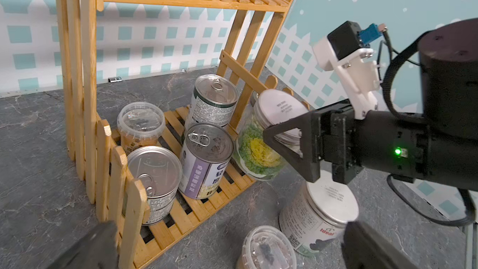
<question>Suppose you drive the end effector forward by 0.4 meters. Would you still come up short of the green-filled jar at <254, 151>?</question>
<answer>Nope</answer>
<question>In this image, how far are the gripper's fingertips from the back tin at <215, 100>?</question>
<answer>About 0.274 meters from the back tin at <215, 100>.</answer>
<question>Compare the purple-label tin at <205, 158> and the printed jar at <318, 213>: which is nearer the fingertips?</question>
<answer>The purple-label tin is nearer.</answer>
